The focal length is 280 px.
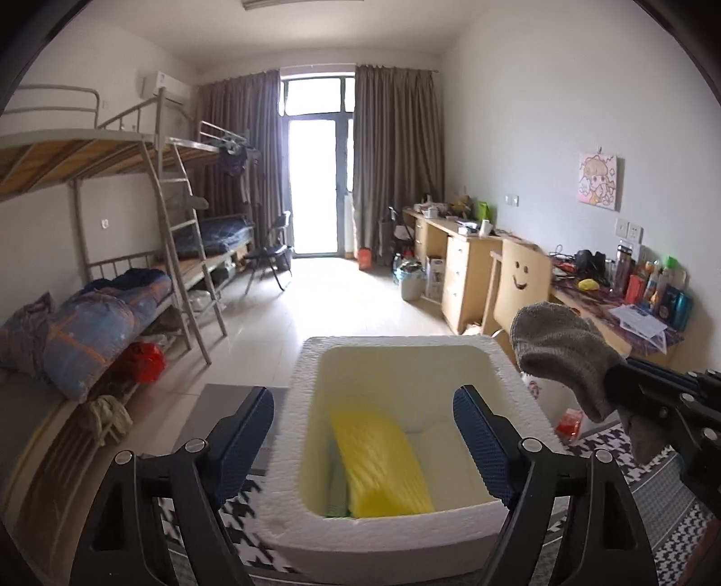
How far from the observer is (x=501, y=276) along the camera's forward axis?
1196 mm

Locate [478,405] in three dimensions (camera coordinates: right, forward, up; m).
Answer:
(0.043, 0.093, -0.034)

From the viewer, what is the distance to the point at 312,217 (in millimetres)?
3538

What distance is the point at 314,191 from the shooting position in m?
3.385

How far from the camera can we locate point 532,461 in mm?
61

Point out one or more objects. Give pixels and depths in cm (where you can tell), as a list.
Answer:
- sock (563,356): 9.8 cm
- yellow foam net (381,464)
- white foam box (311,361): 20.9 cm

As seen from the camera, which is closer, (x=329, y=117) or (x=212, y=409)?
(x=212, y=409)

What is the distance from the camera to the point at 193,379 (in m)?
1.448

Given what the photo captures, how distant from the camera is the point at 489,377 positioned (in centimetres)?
20.9

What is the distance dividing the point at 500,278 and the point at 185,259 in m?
2.478

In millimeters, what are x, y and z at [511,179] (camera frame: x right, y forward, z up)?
(1195, 1801, 1077)

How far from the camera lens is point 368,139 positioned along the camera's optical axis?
2.987m

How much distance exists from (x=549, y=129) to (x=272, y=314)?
2.561 metres

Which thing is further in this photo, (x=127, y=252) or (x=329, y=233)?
(x=329, y=233)

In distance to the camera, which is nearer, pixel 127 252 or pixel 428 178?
pixel 127 252

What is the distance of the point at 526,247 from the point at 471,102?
2.292m

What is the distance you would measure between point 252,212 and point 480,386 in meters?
3.498

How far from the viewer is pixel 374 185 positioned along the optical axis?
323.7 centimetres
